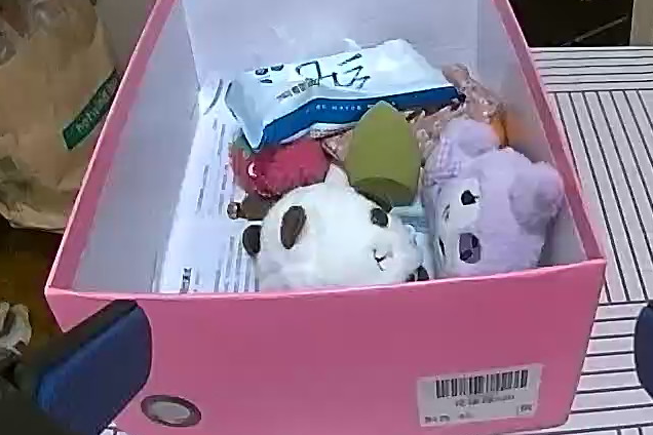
Would a coin placed midway between the white-blue pack and the purple plush @ 489,200 be on the right of the purple plush @ 489,200 in the photo?
No
Pulling the purple plush @ 489,200 toward the side edge of the photo it's farthest from: left or right?
Left
Ranked by vertical place in the image, with rank 1 nearest the top edge, which of the purple plush @ 489,200 or the white-blue pack has the lower-numbered rank?
The white-blue pack
